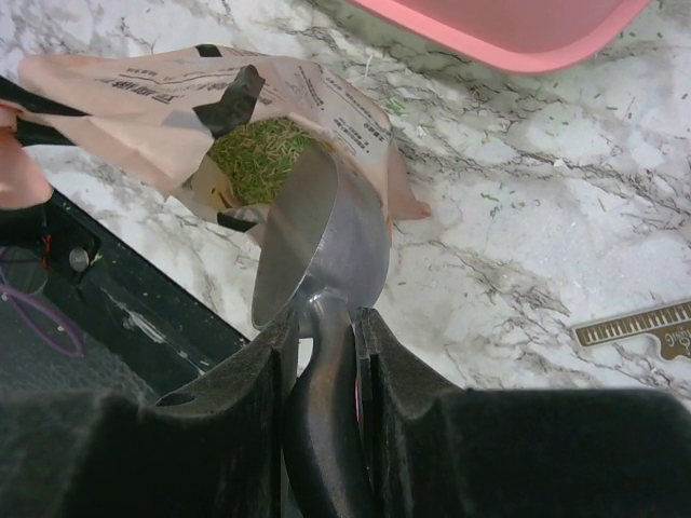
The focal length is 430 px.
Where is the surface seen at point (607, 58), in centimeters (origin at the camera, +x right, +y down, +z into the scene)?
(21.1, -16.4, 34.2)

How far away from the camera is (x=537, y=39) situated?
270mm

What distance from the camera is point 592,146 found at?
13.79 inches

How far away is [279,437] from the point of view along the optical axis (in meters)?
0.10

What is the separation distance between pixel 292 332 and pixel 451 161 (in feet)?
1.00

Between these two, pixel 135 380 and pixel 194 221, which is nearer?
pixel 194 221

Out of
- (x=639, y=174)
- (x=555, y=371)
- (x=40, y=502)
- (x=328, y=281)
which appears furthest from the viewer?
(x=555, y=371)

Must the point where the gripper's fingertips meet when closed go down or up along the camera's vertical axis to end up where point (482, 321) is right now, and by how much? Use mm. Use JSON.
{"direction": "down", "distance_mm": 37}

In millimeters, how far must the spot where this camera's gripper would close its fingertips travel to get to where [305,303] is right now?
15

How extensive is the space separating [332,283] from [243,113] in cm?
9.8

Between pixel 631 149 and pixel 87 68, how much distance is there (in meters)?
0.40

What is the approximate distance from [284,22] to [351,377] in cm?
41.0

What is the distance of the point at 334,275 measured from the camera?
16.4 centimetres

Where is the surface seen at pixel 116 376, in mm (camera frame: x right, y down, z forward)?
(-284, 142, 518)

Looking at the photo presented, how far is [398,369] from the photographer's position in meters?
0.09

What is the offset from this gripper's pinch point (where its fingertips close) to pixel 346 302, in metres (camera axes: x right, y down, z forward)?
(0.006, -0.002, 0.015)

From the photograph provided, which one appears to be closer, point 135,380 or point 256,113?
point 256,113

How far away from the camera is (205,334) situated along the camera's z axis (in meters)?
0.48

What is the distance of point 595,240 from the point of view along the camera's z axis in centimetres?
35.6

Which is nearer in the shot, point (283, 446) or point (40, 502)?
point (40, 502)

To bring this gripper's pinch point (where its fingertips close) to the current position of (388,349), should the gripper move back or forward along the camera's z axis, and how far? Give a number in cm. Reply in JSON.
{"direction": "back", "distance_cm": 4.8}

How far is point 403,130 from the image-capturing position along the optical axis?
39.4 centimetres

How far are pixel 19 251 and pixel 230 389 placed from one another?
62.0 cm

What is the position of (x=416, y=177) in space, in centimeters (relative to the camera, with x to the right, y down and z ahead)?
(6.4, -7.7, 39.5)

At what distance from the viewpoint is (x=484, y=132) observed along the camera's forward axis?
1.226 feet

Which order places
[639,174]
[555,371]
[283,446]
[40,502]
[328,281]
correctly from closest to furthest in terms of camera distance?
[40,502] → [283,446] → [328,281] → [639,174] → [555,371]

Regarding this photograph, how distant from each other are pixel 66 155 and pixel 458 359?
0.51 metres
